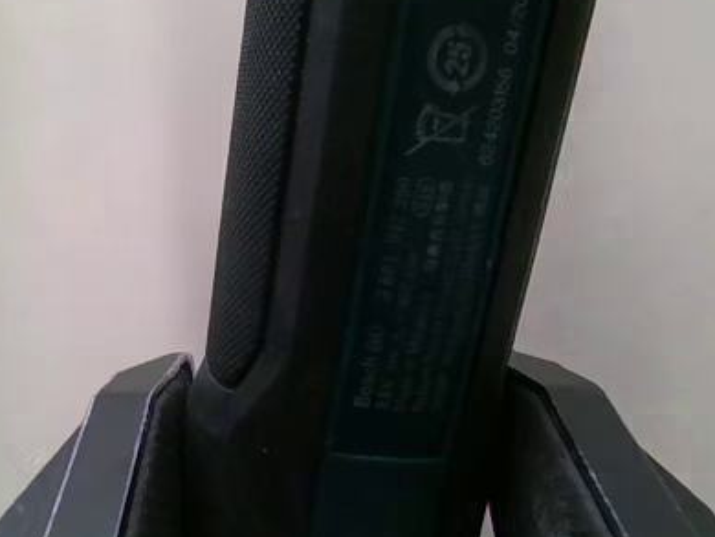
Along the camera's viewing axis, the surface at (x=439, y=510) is 7.5 cm out.
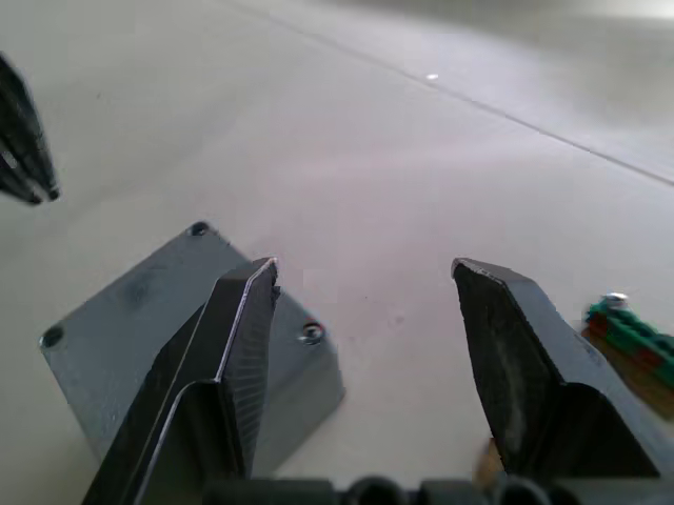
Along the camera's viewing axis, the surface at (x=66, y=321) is 13.7 cm out.
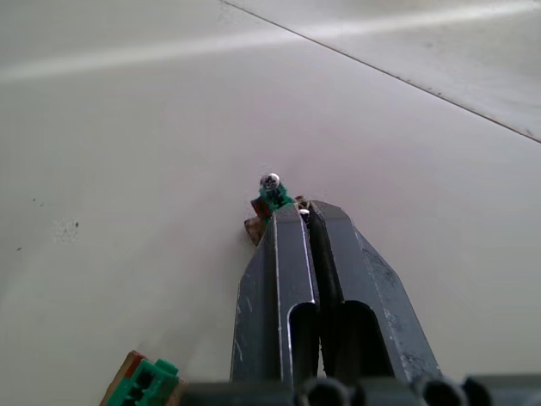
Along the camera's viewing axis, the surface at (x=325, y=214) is 7.8 cm out.
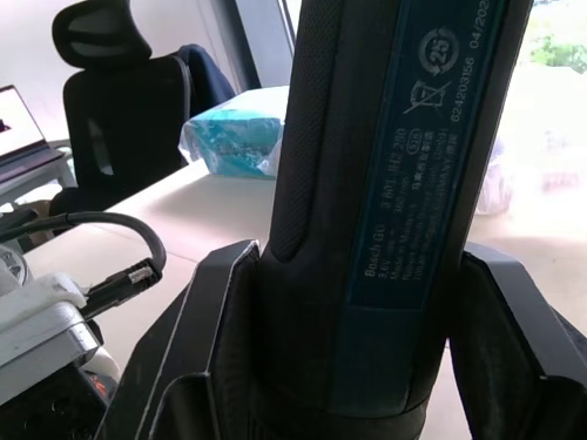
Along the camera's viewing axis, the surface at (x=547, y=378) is 5.7 cm out.
